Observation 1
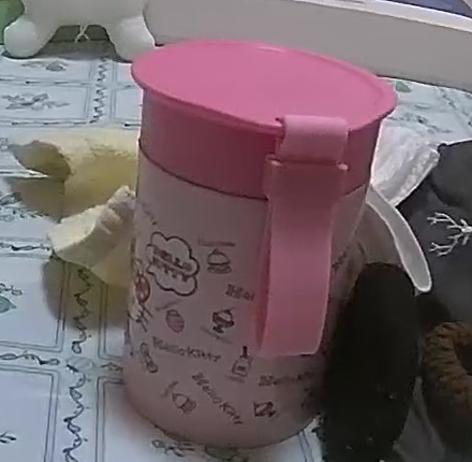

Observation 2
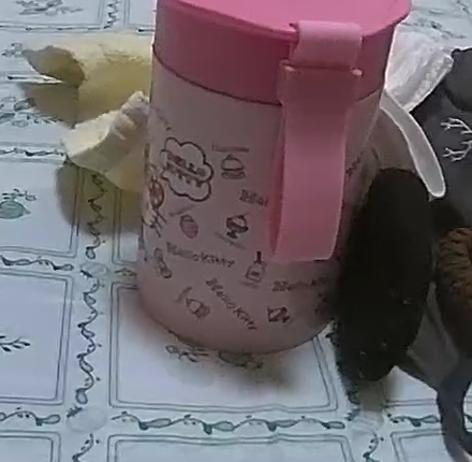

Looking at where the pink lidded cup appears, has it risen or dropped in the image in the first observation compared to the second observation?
Dropped
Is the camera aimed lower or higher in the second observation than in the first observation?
Lower
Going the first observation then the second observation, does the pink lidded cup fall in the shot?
No
